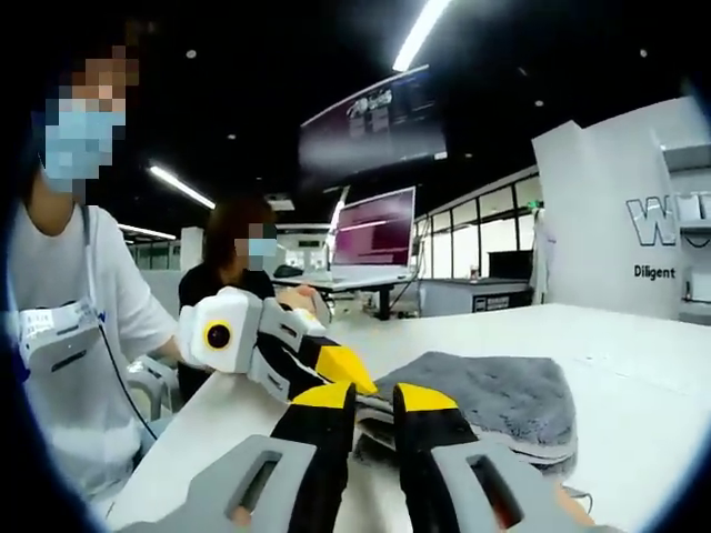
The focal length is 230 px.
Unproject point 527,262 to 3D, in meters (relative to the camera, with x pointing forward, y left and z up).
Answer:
(3.002, -2.401, 0.234)

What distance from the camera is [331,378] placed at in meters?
0.162

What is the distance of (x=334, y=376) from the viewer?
0.161 m

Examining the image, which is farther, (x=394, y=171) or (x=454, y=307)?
(x=454, y=307)

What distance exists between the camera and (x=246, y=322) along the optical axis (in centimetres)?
19.0

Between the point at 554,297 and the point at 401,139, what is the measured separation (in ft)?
8.443

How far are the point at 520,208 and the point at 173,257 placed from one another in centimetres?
728.7

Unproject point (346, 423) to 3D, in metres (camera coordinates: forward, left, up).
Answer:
(0.081, 0.009, -0.059)

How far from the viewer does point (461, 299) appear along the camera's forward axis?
233.7cm

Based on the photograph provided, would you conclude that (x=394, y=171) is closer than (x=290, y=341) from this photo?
No

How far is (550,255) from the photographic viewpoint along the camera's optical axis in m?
2.059

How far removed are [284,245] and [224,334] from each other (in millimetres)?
5459

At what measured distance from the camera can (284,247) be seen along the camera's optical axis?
206.55 inches

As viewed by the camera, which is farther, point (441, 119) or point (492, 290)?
point (492, 290)

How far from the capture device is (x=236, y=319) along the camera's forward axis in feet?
0.597

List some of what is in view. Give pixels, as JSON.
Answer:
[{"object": "white tabletop", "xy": [632, 366]}, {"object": "folded grey towel", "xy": [490, 401]}]

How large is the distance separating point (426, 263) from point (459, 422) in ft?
21.200

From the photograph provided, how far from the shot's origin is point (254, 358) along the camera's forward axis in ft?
0.667
